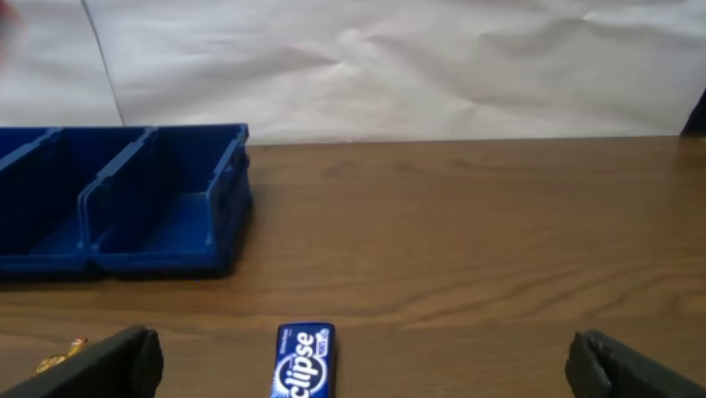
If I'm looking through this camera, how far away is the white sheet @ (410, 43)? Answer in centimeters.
Close to 54.1 centimeters.
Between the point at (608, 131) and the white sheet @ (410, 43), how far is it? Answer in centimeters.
Best guess: 33.2 centimeters.
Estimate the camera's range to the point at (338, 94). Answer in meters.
Somewhere near 0.574 meters.
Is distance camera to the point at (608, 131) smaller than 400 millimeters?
No
